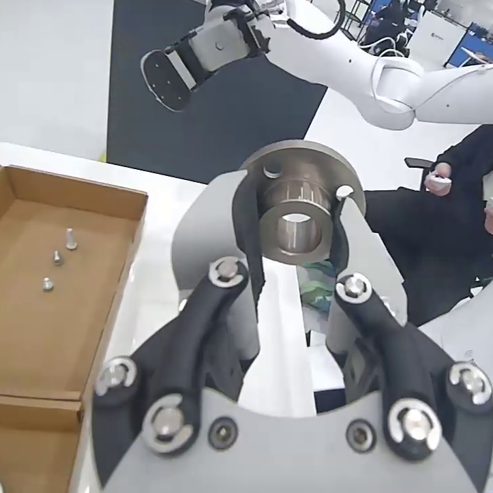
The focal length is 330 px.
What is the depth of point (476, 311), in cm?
40.9
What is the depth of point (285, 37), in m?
0.476
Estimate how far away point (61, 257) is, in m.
0.476
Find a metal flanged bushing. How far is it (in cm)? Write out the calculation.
Pixel: (298, 176)
Opposite edges: (293, 140), (321, 259)
Size in pixels = sqrt((321 - 293)^2 + (259 - 140)^2) = 122 px
Physical size ≈ 5.0 cm
Distance = focal length * physical size / size in pixels = 330 * 5.0 / 122 = 13.5 cm
